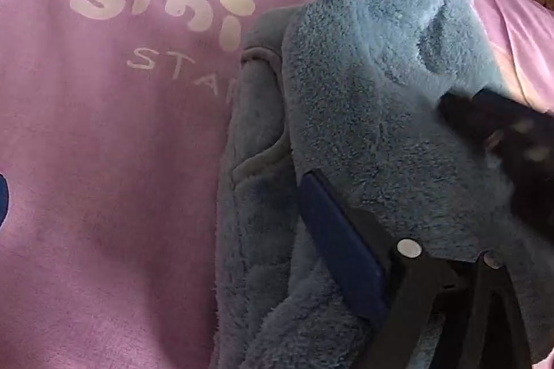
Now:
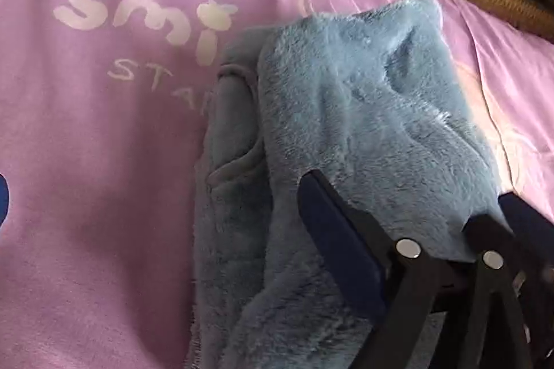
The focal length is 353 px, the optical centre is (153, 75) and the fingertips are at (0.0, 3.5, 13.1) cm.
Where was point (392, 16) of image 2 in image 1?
out of view
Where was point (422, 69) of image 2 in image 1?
[456, 44]
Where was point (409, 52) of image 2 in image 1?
[443, 27]
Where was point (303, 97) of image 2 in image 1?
[331, 81]
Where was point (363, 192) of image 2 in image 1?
[396, 186]
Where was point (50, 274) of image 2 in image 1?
[65, 278]
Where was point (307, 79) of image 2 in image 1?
[334, 61]
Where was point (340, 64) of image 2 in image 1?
[370, 42]
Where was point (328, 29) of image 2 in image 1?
[356, 4]
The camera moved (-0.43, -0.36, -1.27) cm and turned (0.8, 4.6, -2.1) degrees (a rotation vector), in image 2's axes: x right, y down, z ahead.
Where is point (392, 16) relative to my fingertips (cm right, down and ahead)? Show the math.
Match in image 1: out of view, so can't triangulate
Estimated depth ≈ 16.9 cm
Right of the camera ≈ 13.9 cm
Down from the camera ≈ -3.4 cm
From the fingertips = (right, down, depth) − fingertips = (13.9, -3.4, 16.9) − (0.0, 3.5, 13.1) = (13.9, -6.9, 3.8) cm
Is that point where the fingertips would close? no
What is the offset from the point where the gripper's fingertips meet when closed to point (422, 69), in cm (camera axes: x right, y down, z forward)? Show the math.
Match in image 1: (456, 44)
Lens distortion: too large to triangulate
Estimated depth ≈ 15.4 cm
Right of the camera ≈ 15.0 cm
Down from the camera ≈ -0.4 cm
From the fingertips = (right, down, depth) − fingertips = (15.0, -0.4, 15.4) − (0.0, 3.5, 13.1) = (15.0, -3.9, 2.3) cm
Is that point where the fingertips would close? no
